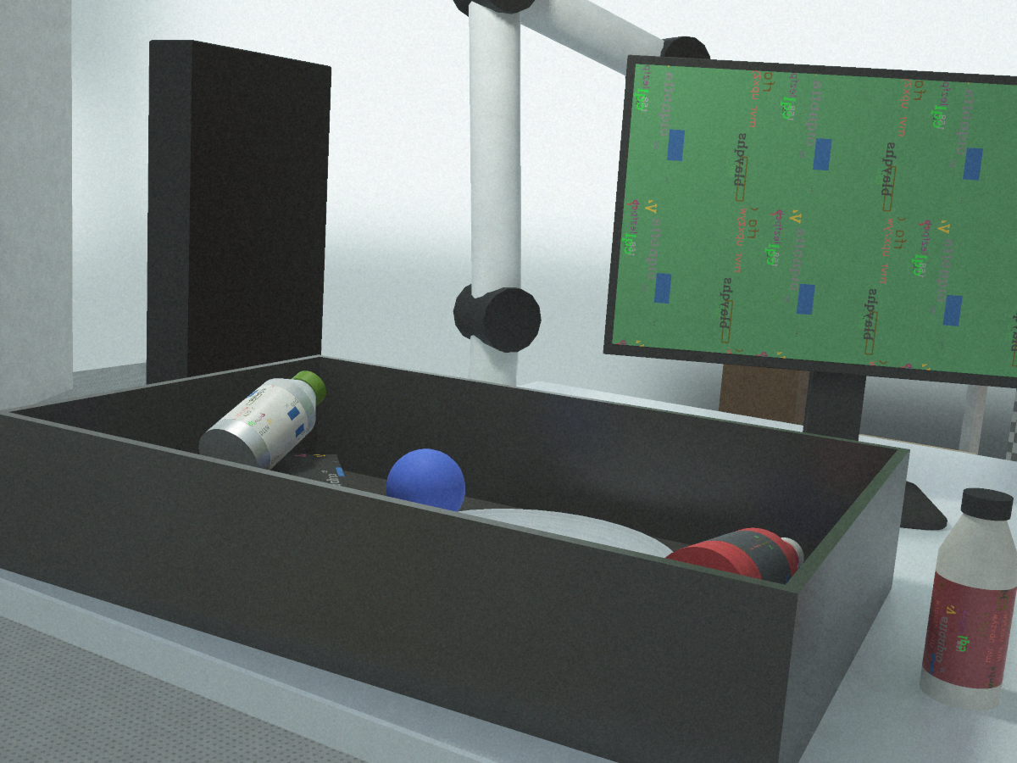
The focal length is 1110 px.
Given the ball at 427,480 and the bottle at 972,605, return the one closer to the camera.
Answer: the bottle
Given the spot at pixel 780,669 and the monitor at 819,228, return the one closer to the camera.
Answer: the spot at pixel 780,669
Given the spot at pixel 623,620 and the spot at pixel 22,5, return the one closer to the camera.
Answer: the spot at pixel 623,620
